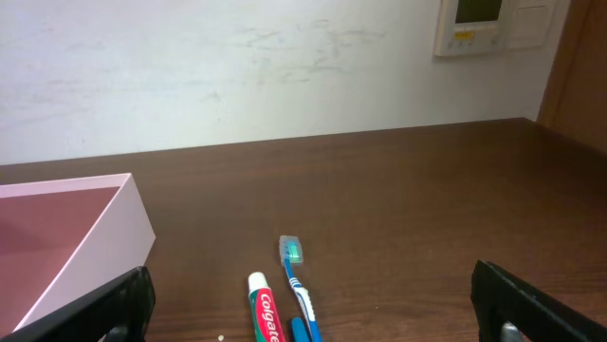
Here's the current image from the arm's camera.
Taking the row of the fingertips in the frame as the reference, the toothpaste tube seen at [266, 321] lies below it.
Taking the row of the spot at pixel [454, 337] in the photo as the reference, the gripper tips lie above it.
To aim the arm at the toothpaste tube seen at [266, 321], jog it 1.1 in left and 5.7 in down.
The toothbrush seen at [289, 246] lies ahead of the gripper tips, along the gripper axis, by 7.8 in.
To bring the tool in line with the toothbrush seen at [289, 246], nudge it left.
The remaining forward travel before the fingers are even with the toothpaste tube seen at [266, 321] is 4.1 in.
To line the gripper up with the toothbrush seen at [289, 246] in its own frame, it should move 0.5 in left and 5.6 in down.
